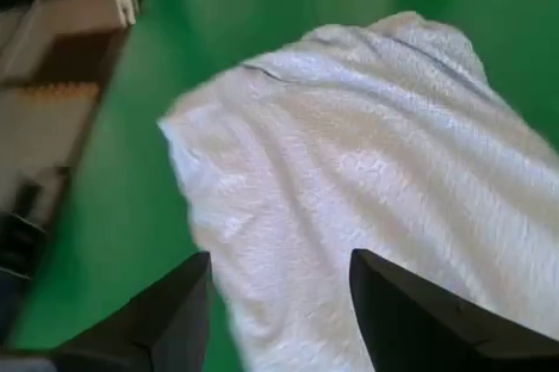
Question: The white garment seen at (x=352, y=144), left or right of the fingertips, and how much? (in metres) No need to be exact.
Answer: 0.07 m to the right, approximately.

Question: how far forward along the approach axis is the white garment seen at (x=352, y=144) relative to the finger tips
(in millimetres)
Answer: The white garment seen at (x=352, y=144): 184 mm.

